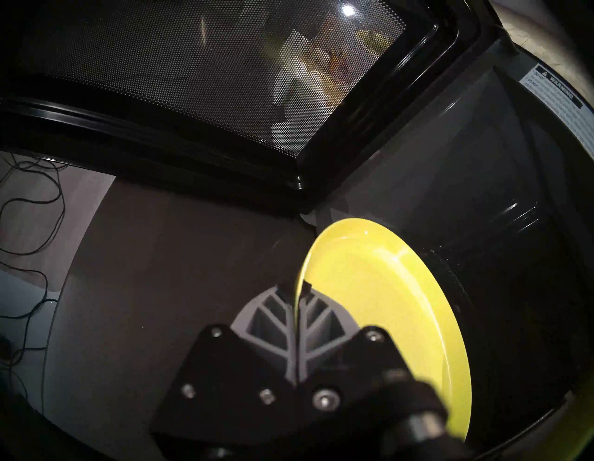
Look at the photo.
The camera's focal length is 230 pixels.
The surface at [327, 304] lies at roughly 3.9 inches from the camera.
The distance of the surface at [121, 245] from the surface at [494, 222] is about 20.7 inches.
Measured from the camera, the closer of the surface at [307, 161] and the surface at [494, 222] is the surface at [307, 161].
The vector from the surface at [404, 345] to the surface at [102, 190] has a length of 11.7 inches.
In the real scene, the surface at [307, 161] and the surface at [368, 340] are separated by 7.9 inches, point to point.
From the lens, the surface at [102, 190] is about 7.3 inches away.
Between the surface at [121, 245] and the surface at [368, 340], the one that lies farther from the camera is the surface at [121, 245].
The depth of the surface at [404, 345] is 6.7 inches.
